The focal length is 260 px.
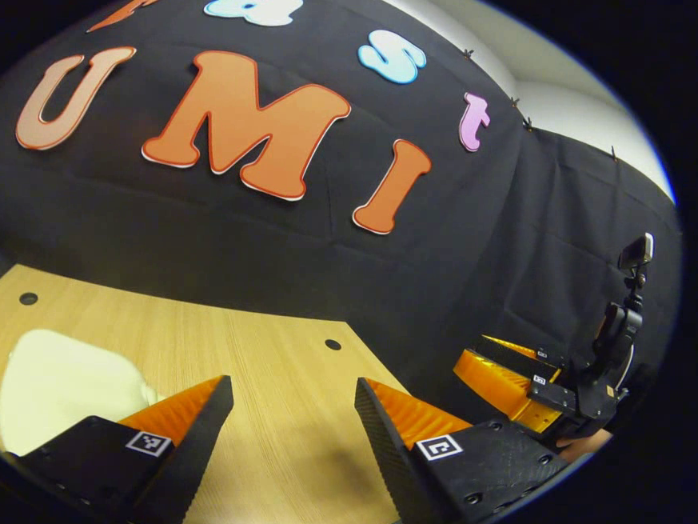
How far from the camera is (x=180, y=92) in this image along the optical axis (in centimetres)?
32.6

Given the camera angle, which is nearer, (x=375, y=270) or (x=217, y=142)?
(x=217, y=142)

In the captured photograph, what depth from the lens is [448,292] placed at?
0.919 m

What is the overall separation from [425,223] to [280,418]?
0.734 metres

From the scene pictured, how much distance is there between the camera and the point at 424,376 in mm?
901

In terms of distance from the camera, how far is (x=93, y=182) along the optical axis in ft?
1.031

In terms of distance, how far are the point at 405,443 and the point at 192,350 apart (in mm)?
586

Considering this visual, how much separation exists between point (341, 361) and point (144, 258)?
65.2 cm

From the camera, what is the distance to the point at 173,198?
0.455 meters

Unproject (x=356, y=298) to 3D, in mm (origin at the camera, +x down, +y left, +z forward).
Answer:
(144, -28, 898)

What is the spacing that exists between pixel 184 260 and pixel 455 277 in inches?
35.64

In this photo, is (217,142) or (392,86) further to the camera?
(392,86)

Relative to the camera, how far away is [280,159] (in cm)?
53.3

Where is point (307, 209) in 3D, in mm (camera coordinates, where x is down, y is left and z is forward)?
(-156, 104, 643)

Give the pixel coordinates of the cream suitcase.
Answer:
(59, 383)

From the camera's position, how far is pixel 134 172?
1.214ft

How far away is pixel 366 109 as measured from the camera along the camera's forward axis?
0.554 metres

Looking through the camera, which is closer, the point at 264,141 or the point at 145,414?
the point at 145,414

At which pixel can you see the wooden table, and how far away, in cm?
(267, 363), 57.9 cm
